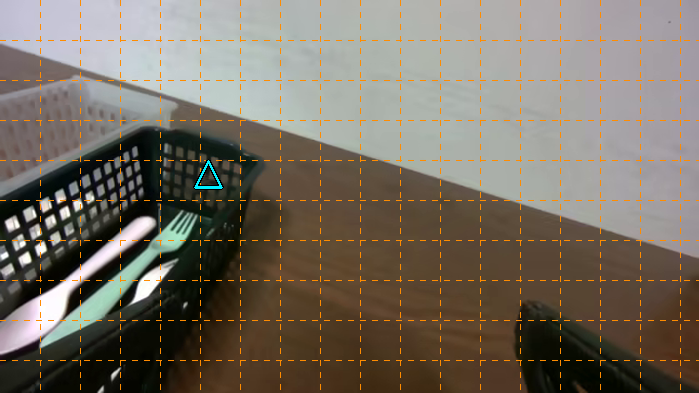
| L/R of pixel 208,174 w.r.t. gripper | left |
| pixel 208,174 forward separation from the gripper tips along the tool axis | 253mm |
